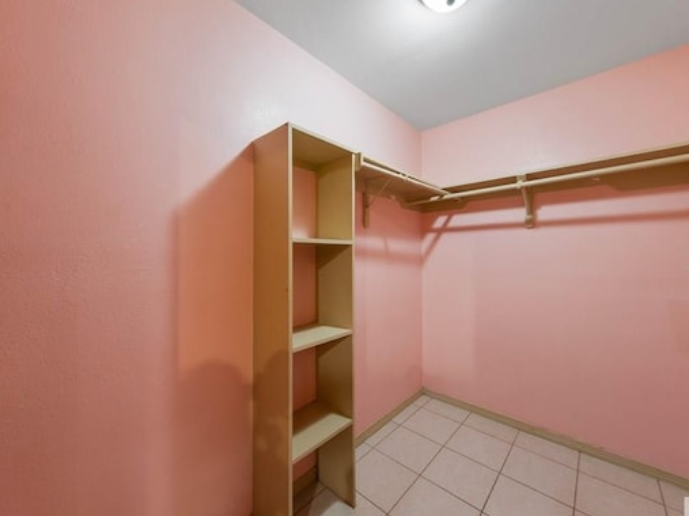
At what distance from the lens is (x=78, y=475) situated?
88cm

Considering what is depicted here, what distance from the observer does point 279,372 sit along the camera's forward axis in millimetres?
1159

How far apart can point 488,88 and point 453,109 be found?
29cm

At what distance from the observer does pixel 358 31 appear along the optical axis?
4.48 ft

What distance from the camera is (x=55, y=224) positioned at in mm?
841

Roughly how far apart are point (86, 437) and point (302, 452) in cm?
74

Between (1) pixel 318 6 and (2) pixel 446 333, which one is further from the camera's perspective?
(2) pixel 446 333

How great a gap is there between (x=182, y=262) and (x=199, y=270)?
0.07 meters

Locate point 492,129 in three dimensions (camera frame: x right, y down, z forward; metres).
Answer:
(1.12, -0.96, 2.01)

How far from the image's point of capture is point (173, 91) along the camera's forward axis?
3.46ft

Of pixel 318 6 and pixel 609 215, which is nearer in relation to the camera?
pixel 318 6

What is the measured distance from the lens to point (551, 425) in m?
1.78

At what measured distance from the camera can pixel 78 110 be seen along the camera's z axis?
870mm

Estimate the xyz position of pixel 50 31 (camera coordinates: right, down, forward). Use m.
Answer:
(-0.87, -0.67, 0.83)

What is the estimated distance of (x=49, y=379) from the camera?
840 millimetres

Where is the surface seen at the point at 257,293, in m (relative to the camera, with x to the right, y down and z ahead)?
(-0.39, 0.16, 1.26)

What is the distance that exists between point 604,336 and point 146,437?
2.35 meters

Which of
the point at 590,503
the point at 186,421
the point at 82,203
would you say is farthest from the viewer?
the point at 590,503

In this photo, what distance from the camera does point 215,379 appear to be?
1.18 meters

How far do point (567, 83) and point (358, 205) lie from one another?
1.54 m

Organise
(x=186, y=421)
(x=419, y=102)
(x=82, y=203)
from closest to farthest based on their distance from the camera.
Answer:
(x=82, y=203) < (x=186, y=421) < (x=419, y=102)

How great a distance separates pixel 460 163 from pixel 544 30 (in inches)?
36.7

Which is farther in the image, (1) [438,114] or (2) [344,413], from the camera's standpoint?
(1) [438,114]
